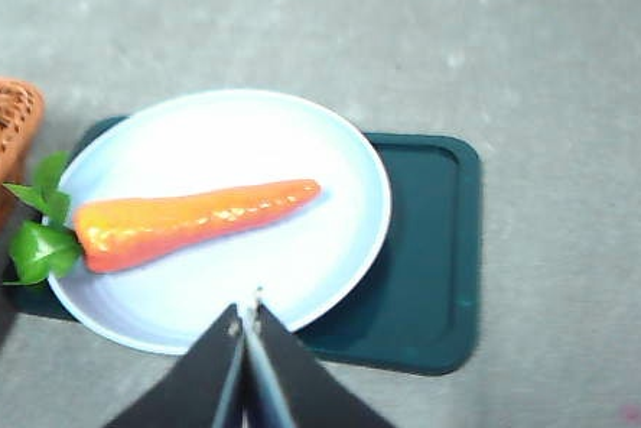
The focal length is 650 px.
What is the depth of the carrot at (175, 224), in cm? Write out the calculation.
Actual size ≈ 12.9 cm
Edge pixels: (79, 240), (308, 202)
Size in pixels = sqrt((308 - 79)^2 + (240 - 202)^2) = 232 px
Depth = focal length * actual size / size in pixels = 650 * 12.9 / 232 = 36.1 cm
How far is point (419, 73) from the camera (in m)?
0.471
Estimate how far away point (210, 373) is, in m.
0.098
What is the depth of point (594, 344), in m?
0.315
